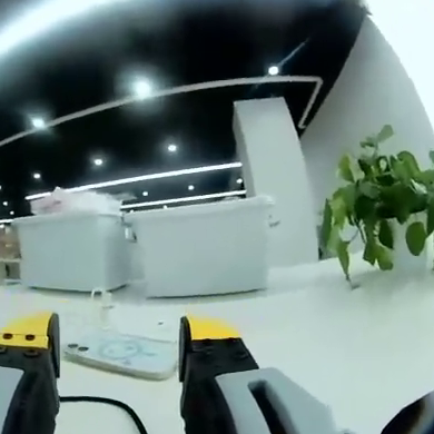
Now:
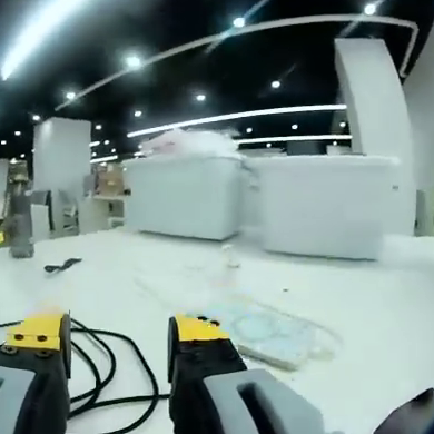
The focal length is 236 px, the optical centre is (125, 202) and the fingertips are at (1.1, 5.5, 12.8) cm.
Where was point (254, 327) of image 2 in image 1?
[120, 349]
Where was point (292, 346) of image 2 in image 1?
[160, 361]
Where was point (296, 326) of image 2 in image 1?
[164, 346]
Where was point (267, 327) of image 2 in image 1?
[132, 349]
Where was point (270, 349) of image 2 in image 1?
[139, 365]
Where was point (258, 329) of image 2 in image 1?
[124, 351]
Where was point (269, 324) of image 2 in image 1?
[135, 347]
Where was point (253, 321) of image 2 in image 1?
[119, 345]
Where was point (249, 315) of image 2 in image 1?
[116, 342]
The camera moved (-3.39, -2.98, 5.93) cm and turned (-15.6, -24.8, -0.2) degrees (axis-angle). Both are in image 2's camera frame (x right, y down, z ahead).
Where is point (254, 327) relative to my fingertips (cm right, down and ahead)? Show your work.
In image 1: (120, 349)
Lens distortion: too large to triangulate
Depth by eye: about 20.9 cm
Right of the camera: about 14.5 cm
Down from the camera: about 14.1 cm
Offset = (right, down, depth) - fingertips = (14.5, 14.1, 20.9) - (1.1, 5.5, 12.8) = (13.4, 8.6, 8.1) cm
Would the fingertips close on that exact spot? no
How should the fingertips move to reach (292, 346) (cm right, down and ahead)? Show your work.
In image 1: (160, 361)
Lens distortion: too large to triangulate
Depth by eye: about 16.0 cm
Right of the camera: about 17.0 cm
Down from the camera: about 14.7 cm
Offset = (right, down, depth) - fingertips = (17.0, 14.7, 16.0) - (1.1, 5.5, 12.8) = (15.9, 9.2, 3.2) cm
Would the fingertips close on that exact spot? no
